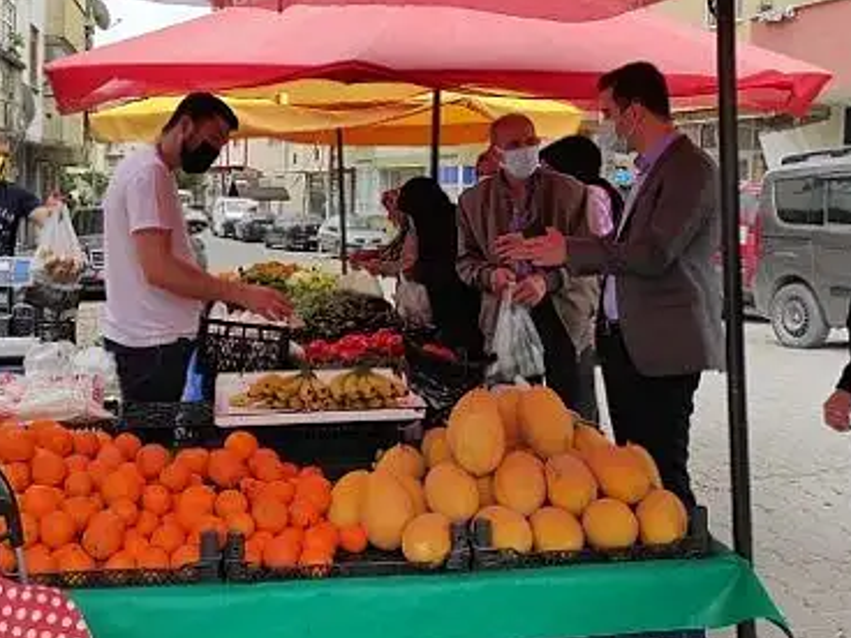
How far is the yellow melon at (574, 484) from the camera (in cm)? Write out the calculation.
Endpoints: (574, 454), (574, 515)
Actual size ≈ 16.0 cm
Apparent size = 515 - 454 = 61 px
Focal length ≈ 1180 px
Distance from the camera = focal length * actual size / apparent size = 1180 * 16.0 / 61 = 309.5 cm
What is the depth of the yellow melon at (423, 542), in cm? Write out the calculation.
Endpoints: (427, 512), (427, 566)
Actual size ≈ 13.5 cm
Apparent size = 566 - 512 = 54 px
Distance from the camera = focal length * actual size / apparent size = 1180 * 13.5 / 54 = 295.0 cm
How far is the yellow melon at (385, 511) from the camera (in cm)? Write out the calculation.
Endpoints: (388, 473), (388, 551)
Actual size ≈ 19.9 cm
Apparent size = 551 - 473 = 78 px
Distance from the camera = focal length * actual size / apparent size = 1180 * 19.9 / 78 = 301.1 cm
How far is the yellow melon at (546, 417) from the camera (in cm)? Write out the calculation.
Endpoints: (545, 387), (545, 457)
Actual size ≈ 19.8 cm
Apparent size = 457 - 387 = 70 px
Distance from the camera = focal length * actual size / apparent size = 1180 * 19.8 / 70 = 333.8 cm
